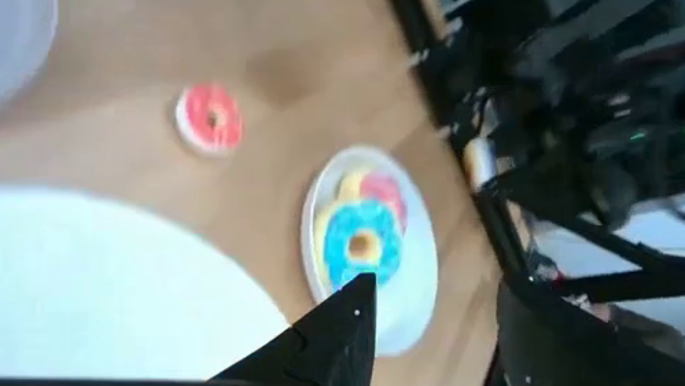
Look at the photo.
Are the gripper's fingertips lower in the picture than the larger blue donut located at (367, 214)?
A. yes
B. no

A

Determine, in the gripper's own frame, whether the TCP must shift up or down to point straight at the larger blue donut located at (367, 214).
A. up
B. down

B

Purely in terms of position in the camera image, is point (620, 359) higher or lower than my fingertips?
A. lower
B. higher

A

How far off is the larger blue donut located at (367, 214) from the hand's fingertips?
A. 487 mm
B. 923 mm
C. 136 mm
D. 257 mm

D

